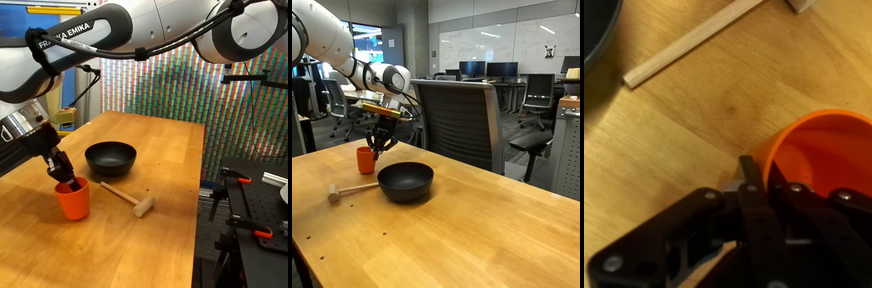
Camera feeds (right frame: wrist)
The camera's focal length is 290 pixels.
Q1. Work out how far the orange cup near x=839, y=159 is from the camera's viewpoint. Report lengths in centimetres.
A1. 20.3

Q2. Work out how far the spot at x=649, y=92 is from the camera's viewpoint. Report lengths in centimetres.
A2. 21.5

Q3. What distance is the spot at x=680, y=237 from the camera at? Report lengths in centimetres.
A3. 10.0

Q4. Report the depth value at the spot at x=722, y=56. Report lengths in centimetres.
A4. 23.7

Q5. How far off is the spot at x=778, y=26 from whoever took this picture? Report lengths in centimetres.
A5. 25.6

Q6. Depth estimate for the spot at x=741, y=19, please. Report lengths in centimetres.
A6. 24.7

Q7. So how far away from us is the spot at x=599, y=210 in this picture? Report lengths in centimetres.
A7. 19.5

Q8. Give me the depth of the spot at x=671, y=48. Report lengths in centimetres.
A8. 21.4

